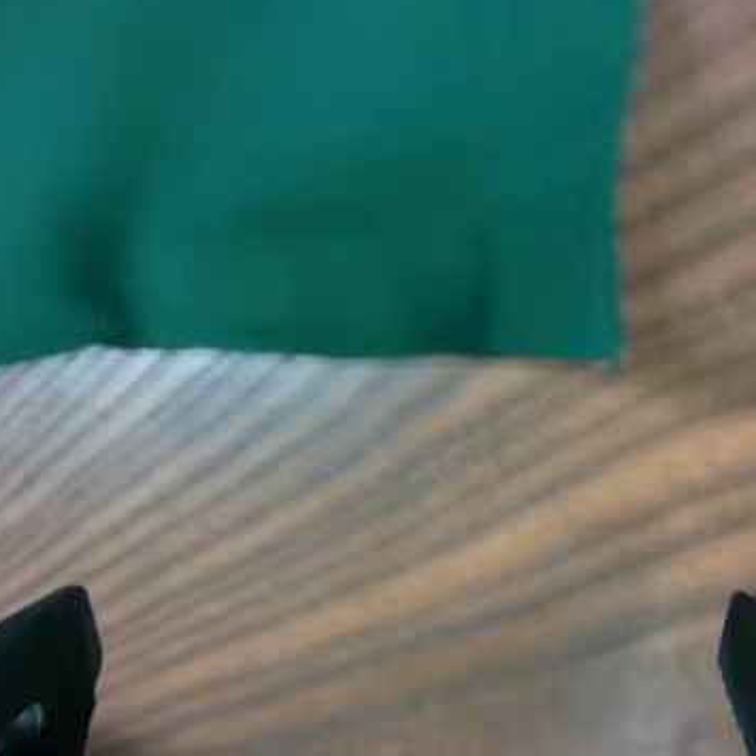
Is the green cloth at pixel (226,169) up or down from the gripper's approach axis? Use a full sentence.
In gripper coordinates, pointing straight at the green cloth at pixel (226,169) requires the gripper to move up.

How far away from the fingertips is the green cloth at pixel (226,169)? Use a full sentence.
The distance separating the green cloth at pixel (226,169) from the fingertips is 9.3 centimetres.

